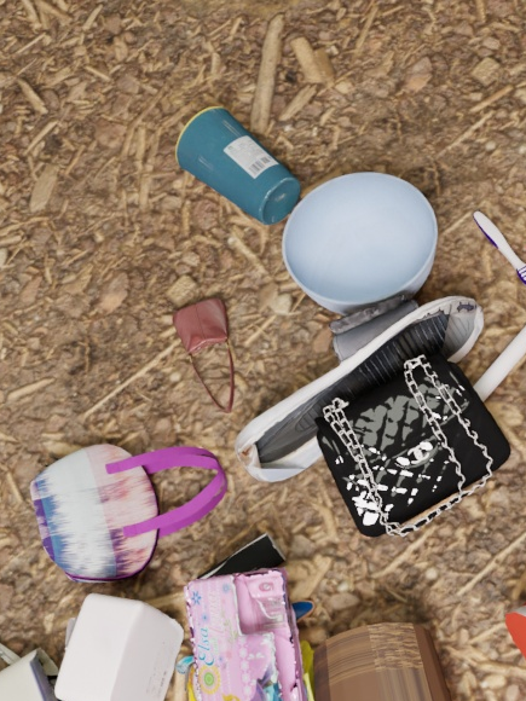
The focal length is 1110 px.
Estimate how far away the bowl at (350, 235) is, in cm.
108.8
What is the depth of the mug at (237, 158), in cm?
115.7
